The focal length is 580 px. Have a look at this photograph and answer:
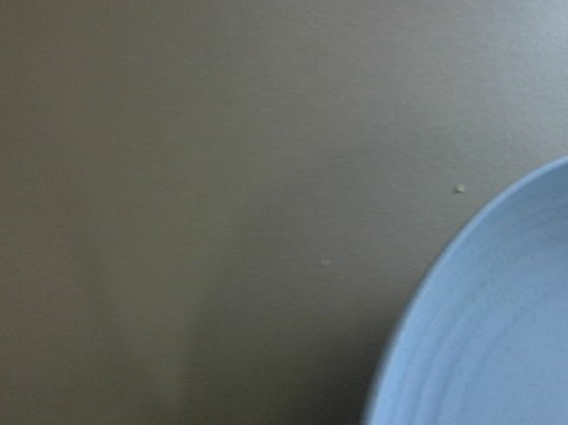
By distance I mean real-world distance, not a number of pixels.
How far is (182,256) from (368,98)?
3.99 inches

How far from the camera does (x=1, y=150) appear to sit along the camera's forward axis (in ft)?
0.631

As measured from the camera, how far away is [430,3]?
0.259m

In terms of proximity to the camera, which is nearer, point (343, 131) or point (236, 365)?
point (236, 365)

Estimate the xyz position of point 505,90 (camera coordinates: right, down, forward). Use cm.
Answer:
(10.2, -5.6, 26.1)

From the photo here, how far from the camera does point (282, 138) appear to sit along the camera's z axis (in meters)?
0.226

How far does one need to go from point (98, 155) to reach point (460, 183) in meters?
0.147

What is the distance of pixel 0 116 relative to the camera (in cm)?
19.4

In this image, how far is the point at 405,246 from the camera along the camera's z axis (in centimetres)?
23.3

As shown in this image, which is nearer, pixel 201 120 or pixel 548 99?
pixel 201 120

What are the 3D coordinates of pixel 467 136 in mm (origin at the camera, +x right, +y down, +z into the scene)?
(81, -34, 251)

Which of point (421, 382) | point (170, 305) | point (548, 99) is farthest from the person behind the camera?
point (548, 99)

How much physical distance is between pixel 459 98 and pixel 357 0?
62 mm

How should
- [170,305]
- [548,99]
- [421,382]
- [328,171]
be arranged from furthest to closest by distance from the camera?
[548,99] → [328,171] → [170,305] → [421,382]

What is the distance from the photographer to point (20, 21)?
206 millimetres

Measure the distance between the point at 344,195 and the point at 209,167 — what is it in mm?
55

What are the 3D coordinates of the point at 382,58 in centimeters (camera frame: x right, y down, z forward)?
(4.3, -6.6, 24.6)

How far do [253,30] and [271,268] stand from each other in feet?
0.313

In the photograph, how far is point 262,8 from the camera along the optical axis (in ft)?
0.767

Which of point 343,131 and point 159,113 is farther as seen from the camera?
point 343,131

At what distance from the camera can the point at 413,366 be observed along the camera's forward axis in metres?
0.178

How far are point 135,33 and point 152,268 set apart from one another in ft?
0.287

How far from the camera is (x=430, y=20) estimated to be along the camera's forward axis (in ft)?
0.844
